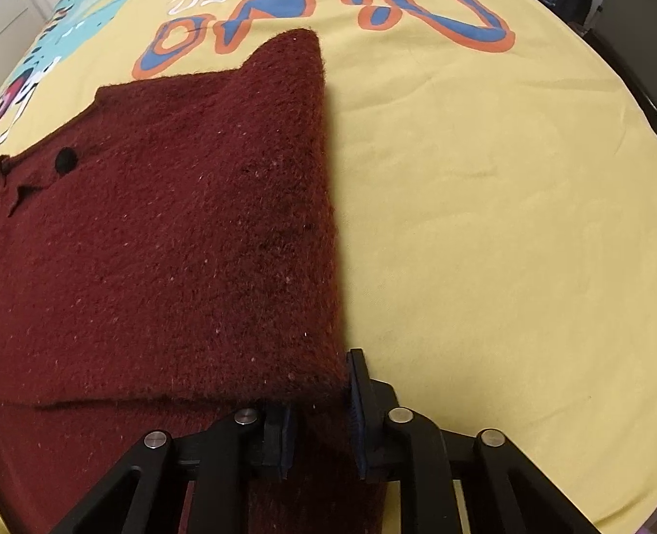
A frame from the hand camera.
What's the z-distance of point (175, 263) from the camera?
113mm.
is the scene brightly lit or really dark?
fairly bright
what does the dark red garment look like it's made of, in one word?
wool
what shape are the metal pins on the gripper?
small and round
